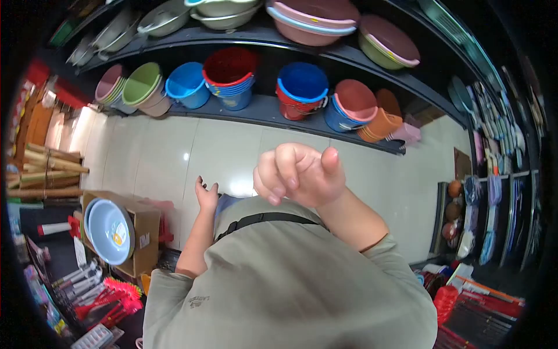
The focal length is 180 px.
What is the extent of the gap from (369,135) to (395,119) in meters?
0.299

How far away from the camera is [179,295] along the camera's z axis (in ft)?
0.802

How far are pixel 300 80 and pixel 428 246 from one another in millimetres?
2545

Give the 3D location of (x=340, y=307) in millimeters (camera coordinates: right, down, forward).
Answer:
(71, 152, 159)

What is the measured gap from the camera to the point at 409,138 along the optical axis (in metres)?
1.376

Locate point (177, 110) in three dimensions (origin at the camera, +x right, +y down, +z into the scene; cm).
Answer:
(-93.9, -60.9, 137.1)

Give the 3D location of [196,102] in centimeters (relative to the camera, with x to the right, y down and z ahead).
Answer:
(-72.1, -64.7, 134.9)

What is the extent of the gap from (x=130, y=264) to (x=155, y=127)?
4.134ft

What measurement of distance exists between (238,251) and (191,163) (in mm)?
1417

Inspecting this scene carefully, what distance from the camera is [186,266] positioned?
0.372 meters

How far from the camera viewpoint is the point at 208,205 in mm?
501

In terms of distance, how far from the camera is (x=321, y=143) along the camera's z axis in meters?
1.627

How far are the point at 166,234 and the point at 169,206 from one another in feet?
0.937

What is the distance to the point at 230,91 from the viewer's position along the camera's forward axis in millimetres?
1036

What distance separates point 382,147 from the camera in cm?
164.4

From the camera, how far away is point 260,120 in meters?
1.469

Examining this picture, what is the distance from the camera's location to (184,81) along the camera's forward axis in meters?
1.120
